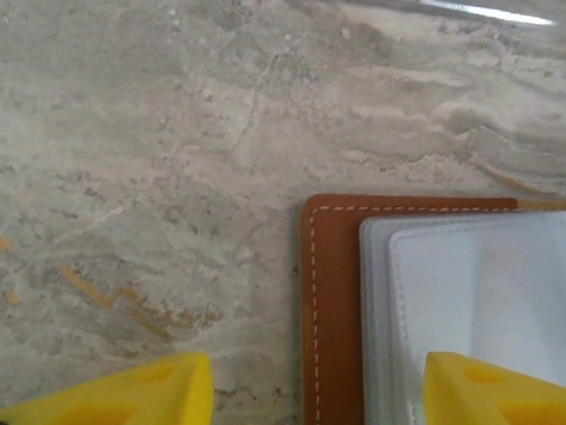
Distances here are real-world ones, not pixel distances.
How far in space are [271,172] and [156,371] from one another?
1.88 inches

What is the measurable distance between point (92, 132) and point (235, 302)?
0.047 metres

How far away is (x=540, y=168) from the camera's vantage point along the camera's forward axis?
0.405 feet

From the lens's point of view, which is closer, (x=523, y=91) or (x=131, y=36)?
(x=131, y=36)

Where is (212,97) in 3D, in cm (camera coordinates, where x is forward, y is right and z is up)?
(10.5, -1.6, 2.6)

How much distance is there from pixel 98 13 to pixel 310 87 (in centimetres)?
4.9

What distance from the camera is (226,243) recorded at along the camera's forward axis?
0.104 meters

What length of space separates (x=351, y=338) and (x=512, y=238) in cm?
4.2

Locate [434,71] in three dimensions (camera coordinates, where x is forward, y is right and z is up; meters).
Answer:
(0.118, 0.039, 0.037)

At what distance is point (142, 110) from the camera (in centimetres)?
10.2

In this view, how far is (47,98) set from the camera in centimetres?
9.8

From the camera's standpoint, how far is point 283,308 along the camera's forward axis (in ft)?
0.347

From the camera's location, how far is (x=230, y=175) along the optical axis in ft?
0.344

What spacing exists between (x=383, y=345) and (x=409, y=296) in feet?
0.038

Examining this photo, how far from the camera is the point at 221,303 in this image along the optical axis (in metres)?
0.103

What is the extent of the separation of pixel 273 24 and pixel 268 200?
42mm

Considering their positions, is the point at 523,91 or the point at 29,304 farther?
the point at 523,91

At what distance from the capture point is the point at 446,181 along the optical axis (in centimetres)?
11.7

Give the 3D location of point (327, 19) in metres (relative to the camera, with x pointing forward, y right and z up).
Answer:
(0.113, 0.011, 0.047)

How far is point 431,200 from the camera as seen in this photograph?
11.4cm
